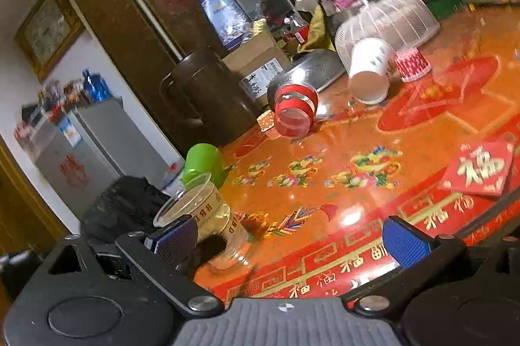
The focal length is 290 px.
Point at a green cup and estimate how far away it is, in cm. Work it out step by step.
Location: (204, 158)
Opposite edges: (185, 163), (224, 166)
Size in pixels = √((224 − 185)² + (166 − 163)²) = 39 px
Real size ≈ 7.2 cm
Distance = focal length × real size ÷ size in pixels = 290 × 7.2 ÷ 39 = 53.5 cm
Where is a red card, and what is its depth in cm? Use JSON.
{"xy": [480, 170], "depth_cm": 17.1}
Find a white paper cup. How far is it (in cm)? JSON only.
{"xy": [369, 77], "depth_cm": 35.4}
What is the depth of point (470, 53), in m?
0.322
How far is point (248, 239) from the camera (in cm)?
28.0
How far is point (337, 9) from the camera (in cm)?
79.5
